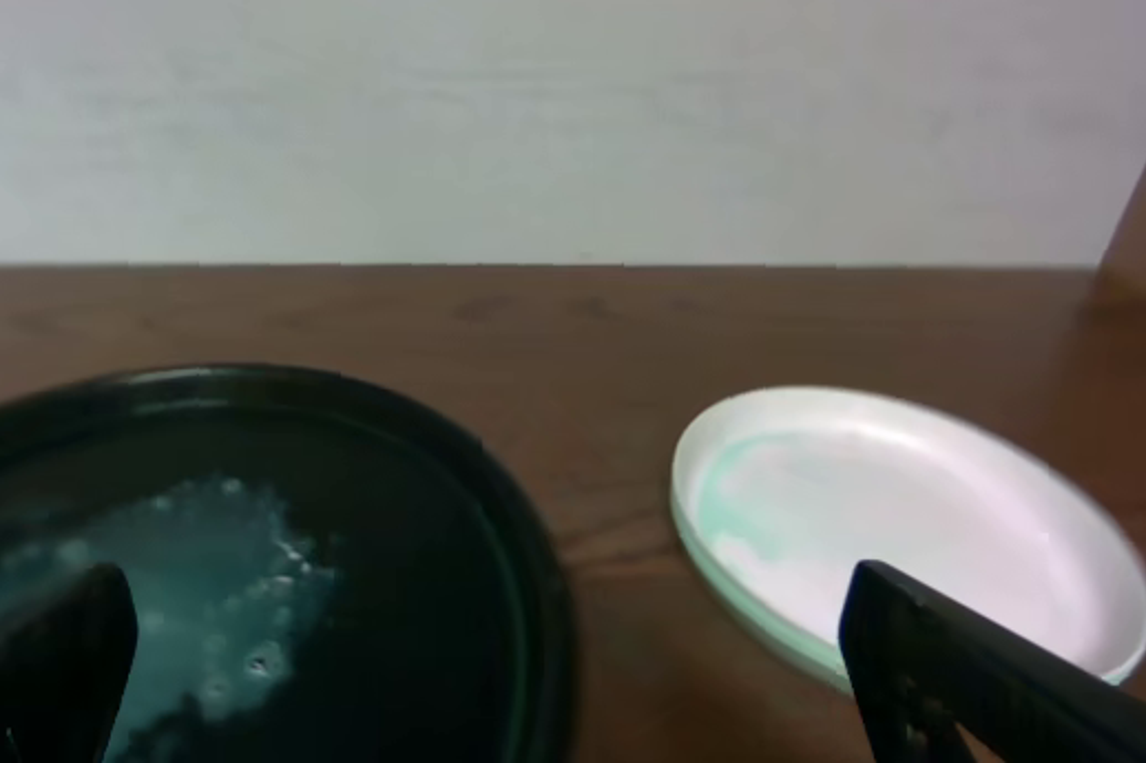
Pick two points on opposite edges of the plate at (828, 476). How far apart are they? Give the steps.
True size ~ 18.2 cm
Opposite edges: (682, 538), (1124, 538)
Size in pixels = 1124 - 682 = 442 px
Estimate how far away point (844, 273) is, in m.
0.60
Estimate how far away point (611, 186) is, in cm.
58.1
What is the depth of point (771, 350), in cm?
48.9
